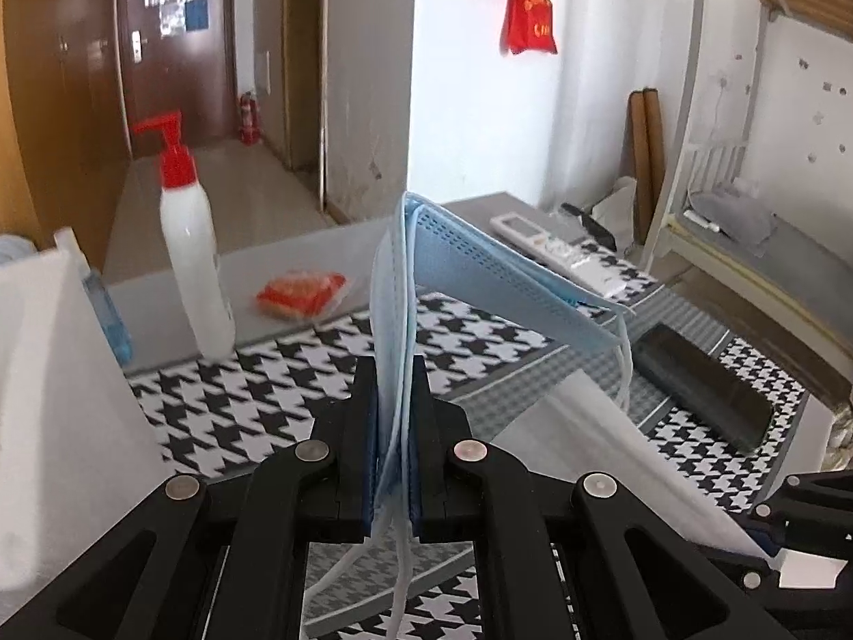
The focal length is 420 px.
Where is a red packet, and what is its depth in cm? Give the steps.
Location: (304, 294)
Edge pixels: (255, 298), (340, 295)
Apparent size = √((340 - 255)² + (298 - 295)²) = 85 px
Actual size ≈ 8.1 cm
Depth = focal length · actual size / apparent size = 420 · 8.1 / 85 = 40.0 cm
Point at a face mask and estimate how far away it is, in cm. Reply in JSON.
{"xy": [474, 263], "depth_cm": 13.3}
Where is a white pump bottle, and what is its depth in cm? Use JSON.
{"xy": [191, 249], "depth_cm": 27.6}
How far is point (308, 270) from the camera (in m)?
0.447
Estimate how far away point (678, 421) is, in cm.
26.8
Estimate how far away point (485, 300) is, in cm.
15.0
